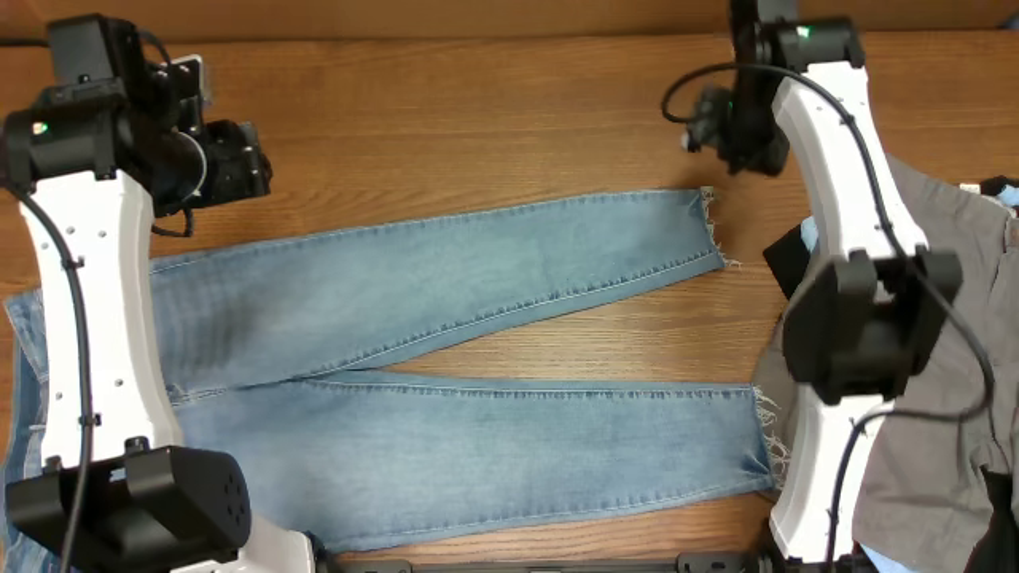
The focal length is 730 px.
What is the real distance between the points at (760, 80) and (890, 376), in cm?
27.3
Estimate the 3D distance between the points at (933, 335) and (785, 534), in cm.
24.3
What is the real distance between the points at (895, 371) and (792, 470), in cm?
14.9
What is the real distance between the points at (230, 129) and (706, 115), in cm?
48.7
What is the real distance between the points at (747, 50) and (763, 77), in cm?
2.9
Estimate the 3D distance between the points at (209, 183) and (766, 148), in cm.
56.3
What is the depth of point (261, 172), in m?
0.652
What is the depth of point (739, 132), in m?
0.753
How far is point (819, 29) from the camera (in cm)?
61.6
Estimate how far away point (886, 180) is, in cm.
54.8
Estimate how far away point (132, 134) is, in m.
0.472
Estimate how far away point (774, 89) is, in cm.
62.3
